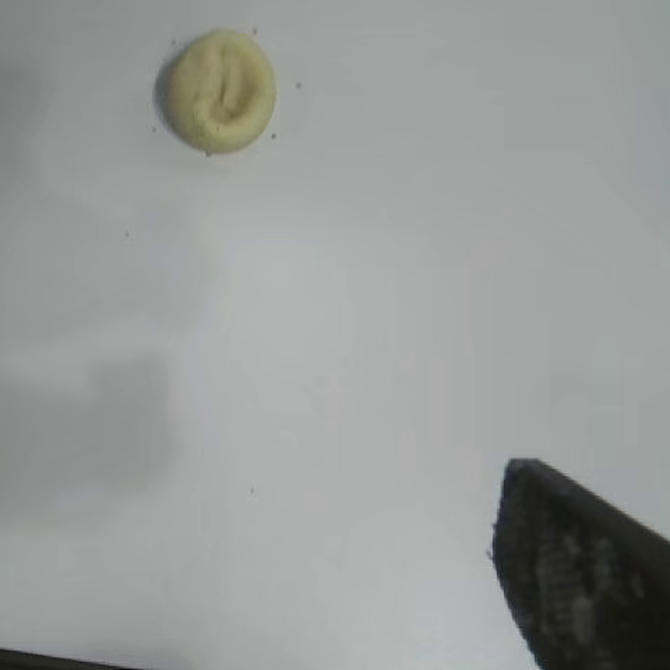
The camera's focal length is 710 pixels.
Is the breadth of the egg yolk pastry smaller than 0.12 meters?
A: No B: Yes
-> B
